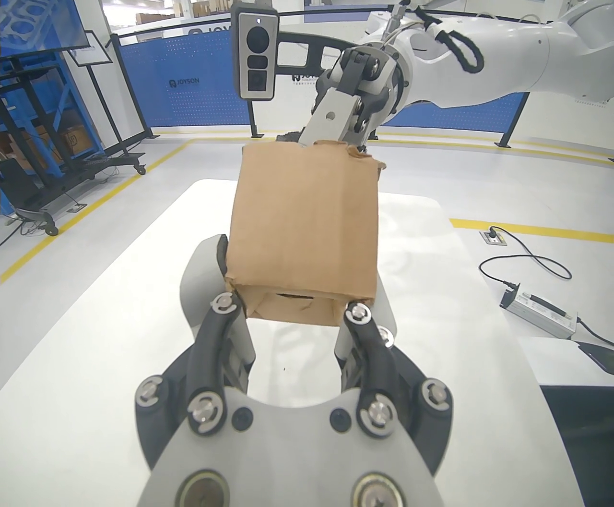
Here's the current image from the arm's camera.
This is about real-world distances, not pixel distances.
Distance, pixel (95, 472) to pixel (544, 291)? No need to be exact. 164 cm
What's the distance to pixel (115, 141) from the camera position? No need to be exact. 253 cm
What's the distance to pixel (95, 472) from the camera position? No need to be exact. 18 cm
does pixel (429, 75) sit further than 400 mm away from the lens No
